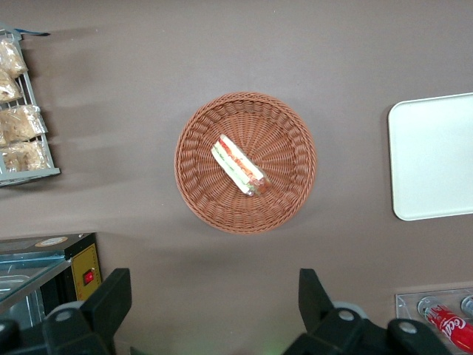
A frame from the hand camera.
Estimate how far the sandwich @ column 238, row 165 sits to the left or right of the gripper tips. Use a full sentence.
The side-to-side move that centers the gripper on the sandwich @ column 238, row 165 is 0.6 in right.
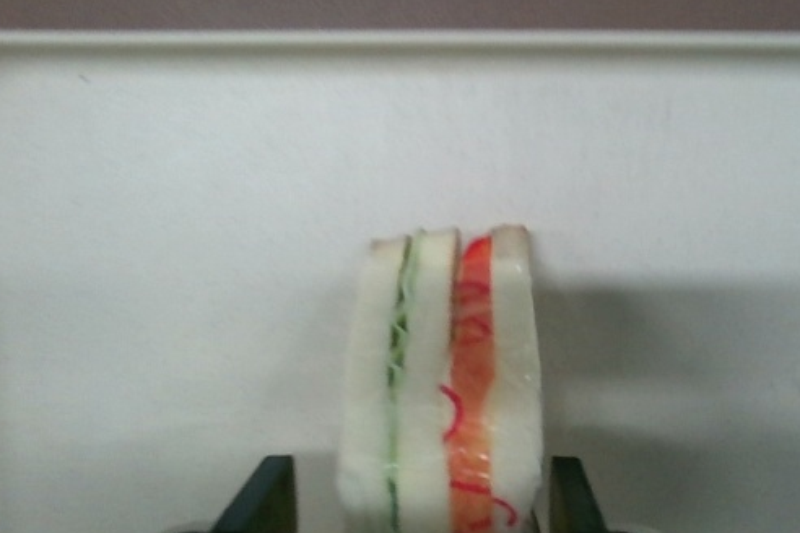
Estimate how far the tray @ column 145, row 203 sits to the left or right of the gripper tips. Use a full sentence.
The side-to-side move that centers the gripper on the tray @ column 145, row 203 is 3.6 in left.
